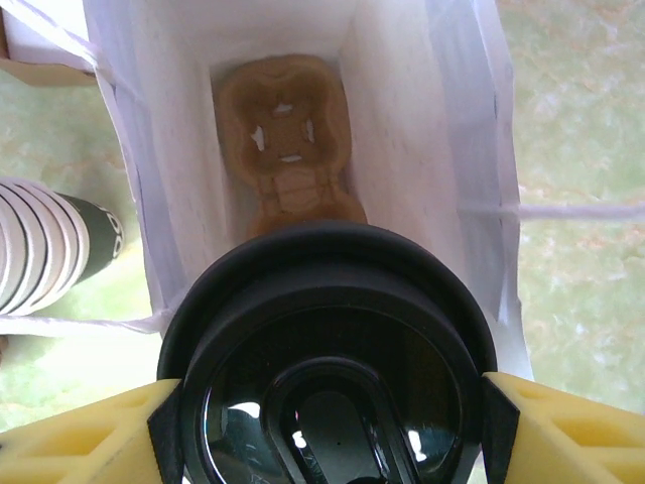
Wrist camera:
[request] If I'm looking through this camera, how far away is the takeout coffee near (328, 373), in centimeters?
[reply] 8.3 centimeters
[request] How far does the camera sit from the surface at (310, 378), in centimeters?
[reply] 8.3 centimeters
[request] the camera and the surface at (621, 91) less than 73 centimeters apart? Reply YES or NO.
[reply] YES
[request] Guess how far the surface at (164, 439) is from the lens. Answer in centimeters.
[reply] 7.8 centimeters
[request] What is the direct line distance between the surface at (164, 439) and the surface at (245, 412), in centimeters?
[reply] 1.6 centimeters
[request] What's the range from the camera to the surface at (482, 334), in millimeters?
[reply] 96 millimeters
